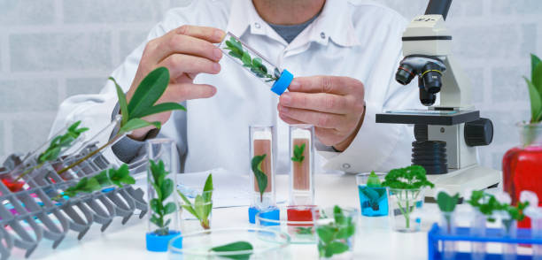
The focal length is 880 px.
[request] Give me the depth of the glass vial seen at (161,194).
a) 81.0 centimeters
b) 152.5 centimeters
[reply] a
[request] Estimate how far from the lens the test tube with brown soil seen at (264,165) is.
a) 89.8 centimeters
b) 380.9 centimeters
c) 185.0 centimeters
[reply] a
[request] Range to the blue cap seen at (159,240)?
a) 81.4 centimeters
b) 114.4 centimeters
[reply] a
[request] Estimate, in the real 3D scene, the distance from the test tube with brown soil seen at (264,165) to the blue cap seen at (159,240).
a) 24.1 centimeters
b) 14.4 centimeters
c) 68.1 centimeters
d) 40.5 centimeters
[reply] b
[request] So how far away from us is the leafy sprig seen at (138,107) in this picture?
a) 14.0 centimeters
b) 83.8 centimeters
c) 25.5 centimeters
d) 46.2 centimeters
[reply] b
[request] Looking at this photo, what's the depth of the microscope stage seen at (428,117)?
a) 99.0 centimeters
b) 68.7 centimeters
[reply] a
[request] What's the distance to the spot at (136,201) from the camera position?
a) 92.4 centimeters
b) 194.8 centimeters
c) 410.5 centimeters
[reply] a
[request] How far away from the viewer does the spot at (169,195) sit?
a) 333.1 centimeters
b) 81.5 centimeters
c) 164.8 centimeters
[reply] b
